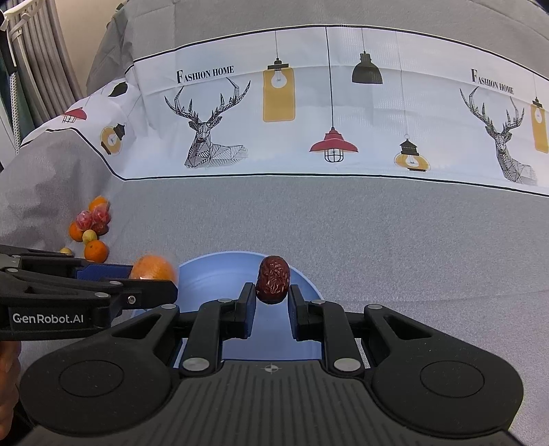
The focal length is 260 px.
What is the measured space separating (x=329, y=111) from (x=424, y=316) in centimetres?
36.6

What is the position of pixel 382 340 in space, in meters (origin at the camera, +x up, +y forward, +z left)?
(-0.034, 0.068, -0.033)

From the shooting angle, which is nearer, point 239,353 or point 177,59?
point 239,353

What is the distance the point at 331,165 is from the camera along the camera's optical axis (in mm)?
392

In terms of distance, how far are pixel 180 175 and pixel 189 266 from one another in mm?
234

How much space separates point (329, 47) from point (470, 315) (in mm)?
474

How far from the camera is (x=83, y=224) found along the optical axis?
0.330m

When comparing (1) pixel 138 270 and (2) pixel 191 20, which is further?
(2) pixel 191 20

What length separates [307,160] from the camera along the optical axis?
40.9cm

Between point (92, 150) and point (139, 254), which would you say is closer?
point (139, 254)

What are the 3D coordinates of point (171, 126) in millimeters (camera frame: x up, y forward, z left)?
(227, 499, 225)

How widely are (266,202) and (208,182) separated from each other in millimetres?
115

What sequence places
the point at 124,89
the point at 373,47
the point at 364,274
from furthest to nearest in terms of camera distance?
the point at 124,89 → the point at 373,47 → the point at 364,274

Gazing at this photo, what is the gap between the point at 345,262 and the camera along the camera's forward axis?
0.272 m

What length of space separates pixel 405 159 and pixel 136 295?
0.422 meters

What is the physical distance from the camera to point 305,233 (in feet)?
1.018

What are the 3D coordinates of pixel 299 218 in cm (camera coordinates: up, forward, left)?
(1.5, 32.8, -3.4)

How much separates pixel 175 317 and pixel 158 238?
0.926 feet

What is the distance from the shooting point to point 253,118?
1.476 feet

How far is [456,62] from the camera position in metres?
0.322

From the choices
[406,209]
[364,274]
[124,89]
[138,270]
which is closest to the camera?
[138,270]

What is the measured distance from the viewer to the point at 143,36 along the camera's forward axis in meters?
0.398

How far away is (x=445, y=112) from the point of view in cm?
36.3
